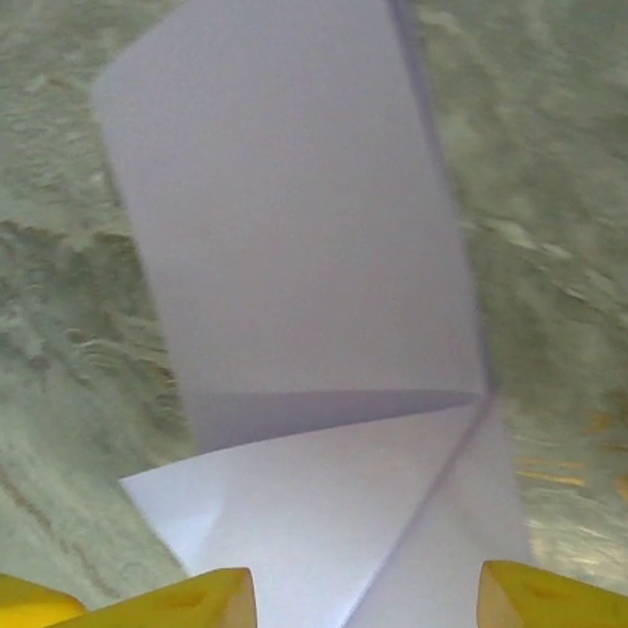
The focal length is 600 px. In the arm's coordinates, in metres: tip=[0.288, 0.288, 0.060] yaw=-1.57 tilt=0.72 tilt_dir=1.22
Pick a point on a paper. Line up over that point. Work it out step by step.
Paper: at (273, 141)
Spot straight below the gripper: (493, 503)
Error right in the picture ≈ -0.055 m
Error up in the picture ≈ 0.078 m
Picture right, in the arm's axes = (cos(yaw), sin(yaw)) = (cos(-1.57), sin(-1.57)) = (0.001, -1.000)
Picture up, in the arm's axes = (-sin(yaw), cos(yaw)) = (1.000, 0.001)
Move = error right * picture right + error up * picture up = -0.055 * (0.001, -1.000) + 0.078 * (1.000, 0.001) = (0.078, 0.055) m
New position = tip + move = (0.288, 0.288) + (0.078, 0.055) = (0.366, 0.343) m
Distance to move = sqrt(0.078^2 + 0.055^2) = 0.095 m
Already lined up (within 0.02 m)? 0.095 >= 0.02, so no
